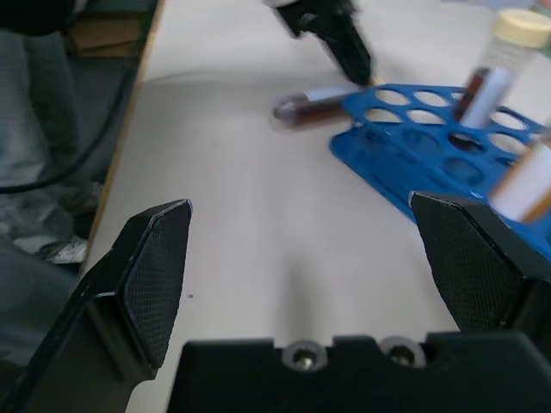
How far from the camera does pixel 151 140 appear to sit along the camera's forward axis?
273 millimetres

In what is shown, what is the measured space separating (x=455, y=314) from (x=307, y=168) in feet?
0.644

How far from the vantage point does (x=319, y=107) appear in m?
0.298

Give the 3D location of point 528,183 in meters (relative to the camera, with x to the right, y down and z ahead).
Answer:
(0.133, -0.011, 0.174)

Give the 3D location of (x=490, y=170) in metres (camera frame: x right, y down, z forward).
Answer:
(0.148, -0.023, 0.227)

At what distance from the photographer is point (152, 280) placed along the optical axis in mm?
72

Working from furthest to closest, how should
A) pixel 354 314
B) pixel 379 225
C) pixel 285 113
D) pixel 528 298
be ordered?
pixel 285 113 → pixel 379 225 → pixel 354 314 → pixel 528 298

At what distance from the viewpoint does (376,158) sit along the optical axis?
0.256 m

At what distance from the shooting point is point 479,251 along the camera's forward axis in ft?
0.235

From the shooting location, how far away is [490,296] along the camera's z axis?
0.069 m

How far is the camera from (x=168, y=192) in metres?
0.236

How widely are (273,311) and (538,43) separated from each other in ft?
0.752

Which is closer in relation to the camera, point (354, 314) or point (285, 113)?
point (354, 314)

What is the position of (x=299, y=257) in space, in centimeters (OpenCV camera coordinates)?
(1.7, 3.2, 20.9)

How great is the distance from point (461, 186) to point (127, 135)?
25.0 cm

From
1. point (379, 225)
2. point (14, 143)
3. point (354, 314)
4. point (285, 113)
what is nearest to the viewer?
point (354, 314)

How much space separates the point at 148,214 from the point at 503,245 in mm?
77

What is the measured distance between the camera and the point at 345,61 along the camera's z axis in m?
0.311

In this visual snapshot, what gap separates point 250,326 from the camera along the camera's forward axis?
0.576 feet

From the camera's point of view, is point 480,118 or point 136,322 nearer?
point 136,322

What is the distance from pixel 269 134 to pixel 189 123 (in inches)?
2.75

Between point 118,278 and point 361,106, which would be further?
point 361,106

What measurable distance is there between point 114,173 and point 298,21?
20.2 cm
